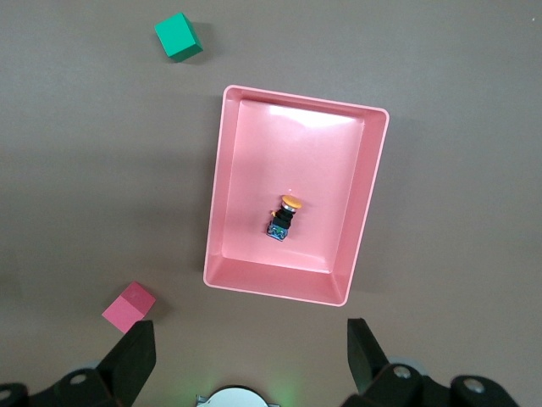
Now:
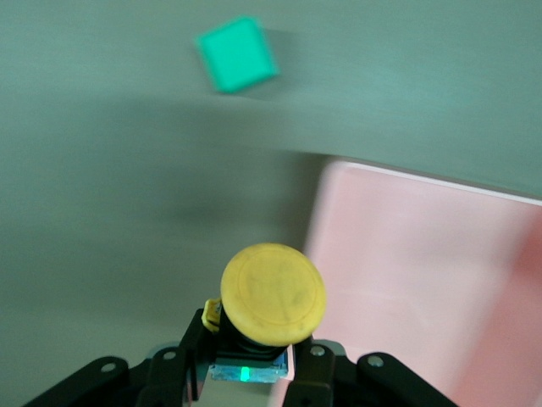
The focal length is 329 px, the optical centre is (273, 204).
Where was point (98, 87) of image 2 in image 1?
[96, 61]
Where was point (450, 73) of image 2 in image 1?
[303, 45]
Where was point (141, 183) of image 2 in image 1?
[124, 121]
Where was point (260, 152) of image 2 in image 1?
[197, 97]
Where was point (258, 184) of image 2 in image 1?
[197, 118]
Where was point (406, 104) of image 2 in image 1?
[281, 64]
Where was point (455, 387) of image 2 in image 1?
[336, 254]
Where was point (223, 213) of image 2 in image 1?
[177, 138]
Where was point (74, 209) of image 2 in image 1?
[81, 141]
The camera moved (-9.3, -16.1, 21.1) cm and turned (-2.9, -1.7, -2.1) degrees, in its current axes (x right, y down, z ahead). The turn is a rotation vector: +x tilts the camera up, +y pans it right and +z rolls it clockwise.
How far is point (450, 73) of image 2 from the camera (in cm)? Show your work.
Match in image 1: (303, 45)
Lens distortion: small
Without the rotation = (303, 45) rotated by (2.9, 1.7, 2.1) degrees = (320, 25)
Parallax in x = 320 − 450 = -130 px
Pixels from centre = 320 − 273 = 47 px
Depth = (focal length × move right − pixels from centre × move ahead) / parallax = (329 × (-9.3) − 47 × 21.1) / (-130) = (-3059.7 − 991.7) / (-130) = -4051.4 / (-130) = 31.2 cm
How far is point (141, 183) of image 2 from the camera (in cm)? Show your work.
Match in image 1: (124, 121)
Lens distortion: small
Without the rotation = (124, 121) rotated by (2.9, 1.7, 2.1) degrees = (137, 99)
Parallax in y = 99 − 183 = -84 px
Pixels from centre = 99 − 204 = -105 px
Depth = (focal length × move down − pixels from centre × move ahead) / parallax = (329 × (-16.1) − (-105) × 21.1) / (-84) = (-5296.9 − (-2215.5)) / (-84) = -3081.4 / (-84) = 36.7 cm
